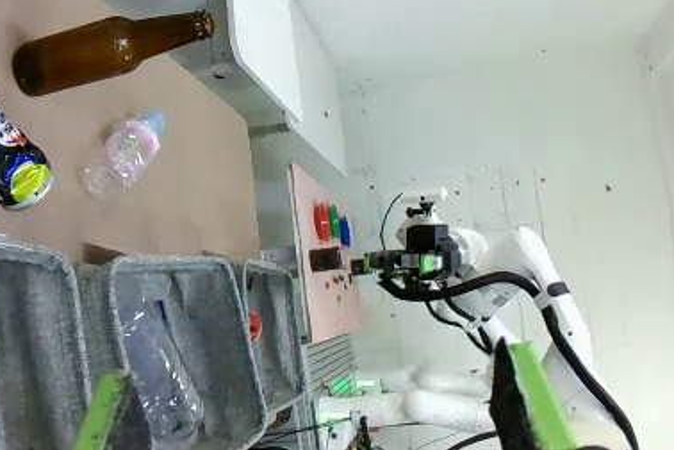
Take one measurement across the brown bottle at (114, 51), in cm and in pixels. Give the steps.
Actual span ~ 4.9 cm
Edges: (106, 20), (120, 74)
Apparent span = sqrt((120 - 106)**2 + (74 - 20)**2) = 56 px
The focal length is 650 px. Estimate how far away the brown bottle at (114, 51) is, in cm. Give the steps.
Depth = focal length * actual span / apparent span = 650 * 4.9 / 56 = 56.9 cm
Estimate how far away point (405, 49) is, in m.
3.235
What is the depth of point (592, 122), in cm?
338.1
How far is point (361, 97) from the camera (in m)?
3.808
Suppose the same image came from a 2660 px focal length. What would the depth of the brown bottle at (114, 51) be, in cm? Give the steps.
Depth = focal length * actual span / apparent span = 2660 * 4.9 / 56 = 232.8 cm
